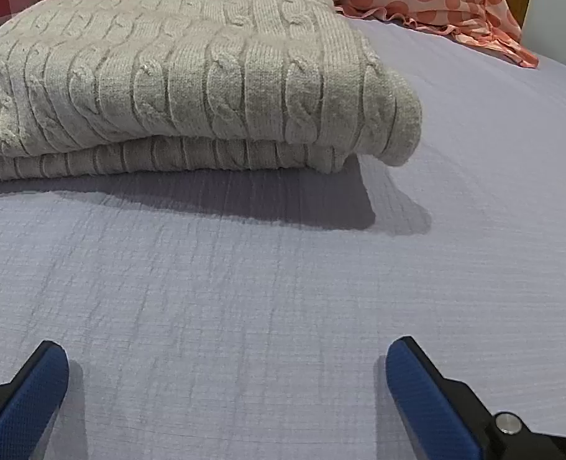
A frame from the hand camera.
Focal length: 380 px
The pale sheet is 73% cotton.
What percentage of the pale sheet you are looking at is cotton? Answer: The pale sheet is 73% cotton.
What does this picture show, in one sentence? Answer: It shows a folded cream cable-knit item on a pale sheet, with patterned orange fabric behind it and two gripper fingers at the bottom corners.
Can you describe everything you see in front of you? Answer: A folded cream cable-knit item lies on a pale, bluish-lavender sheet, casting a shadow in front of it. Behind it, at the top right, is some orange or coral patterned fabric. The dark and blue tips of my gripper show at the two bottom corners.
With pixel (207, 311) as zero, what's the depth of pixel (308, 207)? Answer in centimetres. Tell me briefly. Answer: About 4.0 cm.
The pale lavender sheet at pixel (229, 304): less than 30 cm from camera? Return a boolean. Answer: True
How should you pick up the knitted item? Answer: Gently, gripping the folded layers together without snagging the knit.
